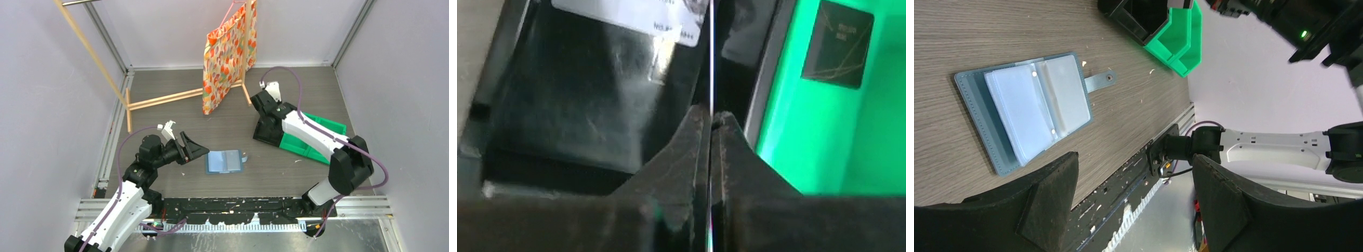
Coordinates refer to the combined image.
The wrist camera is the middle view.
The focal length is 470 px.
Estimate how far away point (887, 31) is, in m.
0.322
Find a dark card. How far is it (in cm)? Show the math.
Location: (838, 44)
Endpoints: (830, 84), (847, 7)
Apparent size = √((847 − 830)² + (84 − 7)²) = 79 px
Physical size ≈ 5.4 cm
Distance from the camera = focal length × physical size / apparent size = 470 × 5.4 / 79 = 32.1 cm
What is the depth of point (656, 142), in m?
0.274
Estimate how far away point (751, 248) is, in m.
0.032
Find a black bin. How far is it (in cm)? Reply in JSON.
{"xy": [582, 111], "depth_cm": 25.8}
